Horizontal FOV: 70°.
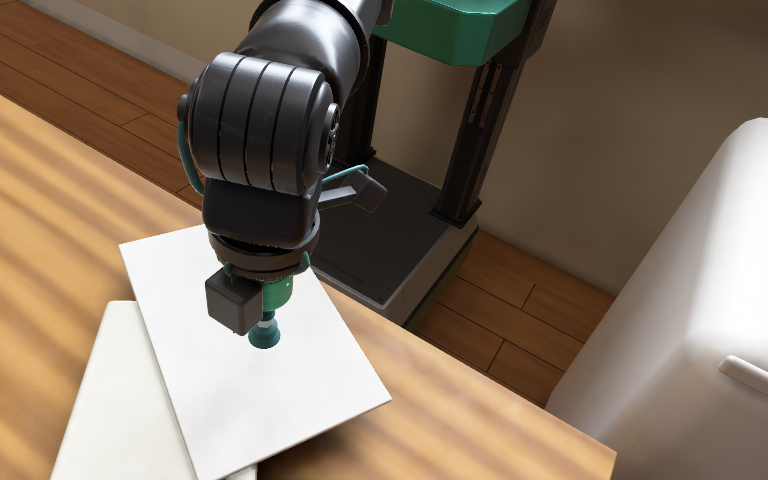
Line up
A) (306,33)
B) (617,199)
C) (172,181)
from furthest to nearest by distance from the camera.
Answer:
(172,181), (617,199), (306,33)

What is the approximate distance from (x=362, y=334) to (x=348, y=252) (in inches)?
30.47

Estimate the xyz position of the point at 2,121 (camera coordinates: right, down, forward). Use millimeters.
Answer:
(-488, -152, 701)

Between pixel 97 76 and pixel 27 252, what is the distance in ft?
6.208

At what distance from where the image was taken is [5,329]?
49.1 cm

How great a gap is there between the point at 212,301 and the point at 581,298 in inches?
59.45

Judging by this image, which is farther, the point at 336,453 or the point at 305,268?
the point at 336,453

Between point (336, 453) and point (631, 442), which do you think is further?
point (631, 442)

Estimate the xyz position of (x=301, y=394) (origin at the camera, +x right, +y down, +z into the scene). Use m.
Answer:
(-0.067, 0.126, 0.446)

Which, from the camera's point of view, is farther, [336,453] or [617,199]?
[617,199]

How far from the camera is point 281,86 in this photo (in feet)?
0.883

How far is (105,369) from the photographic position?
440 mm

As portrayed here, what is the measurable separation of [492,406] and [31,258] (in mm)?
478

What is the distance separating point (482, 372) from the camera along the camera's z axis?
142.7 cm

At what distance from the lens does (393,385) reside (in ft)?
1.672

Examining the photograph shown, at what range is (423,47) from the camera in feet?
2.992

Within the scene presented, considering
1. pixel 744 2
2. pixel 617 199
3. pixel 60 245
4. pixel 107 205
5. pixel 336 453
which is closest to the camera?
pixel 336 453

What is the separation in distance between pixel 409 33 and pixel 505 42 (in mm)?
190

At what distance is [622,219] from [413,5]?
3.207ft

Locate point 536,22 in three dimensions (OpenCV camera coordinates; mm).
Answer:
(293, -418, 1052)

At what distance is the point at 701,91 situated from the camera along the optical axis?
4.192 ft

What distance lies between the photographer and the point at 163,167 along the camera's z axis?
1.823 m

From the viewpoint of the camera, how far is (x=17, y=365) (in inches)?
18.44
